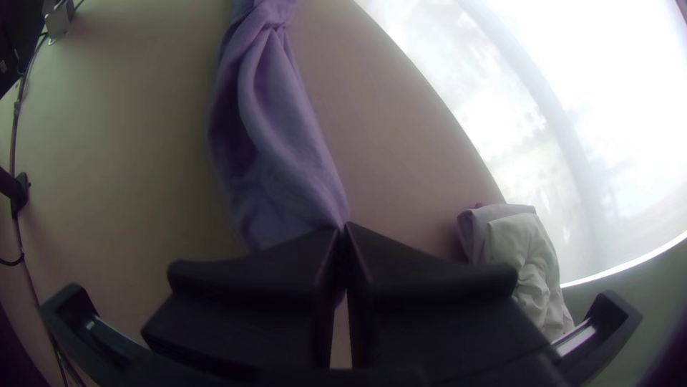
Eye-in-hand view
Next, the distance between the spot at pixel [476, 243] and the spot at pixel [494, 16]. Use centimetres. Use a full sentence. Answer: The spot at pixel [494, 16] lies at a distance from the spot at pixel [476, 243] of about 57 cm.
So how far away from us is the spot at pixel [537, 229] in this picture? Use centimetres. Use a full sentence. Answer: In this image, the depth of the spot at pixel [537, 229] is roughly 26 cm.
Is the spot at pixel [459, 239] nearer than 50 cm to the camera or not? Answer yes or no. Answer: yes
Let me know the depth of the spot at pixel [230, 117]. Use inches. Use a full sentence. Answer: The camera sees the spot at pixel [230, 117] at a depth of 8 in.
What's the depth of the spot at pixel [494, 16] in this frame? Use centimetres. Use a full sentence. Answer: The z-distance from the camera to the spot at pixel [494, 16] is 47 cm.
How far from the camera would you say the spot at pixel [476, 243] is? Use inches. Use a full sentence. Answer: The spot at pixel [476, 243] appears at a camera distance of 11 in.
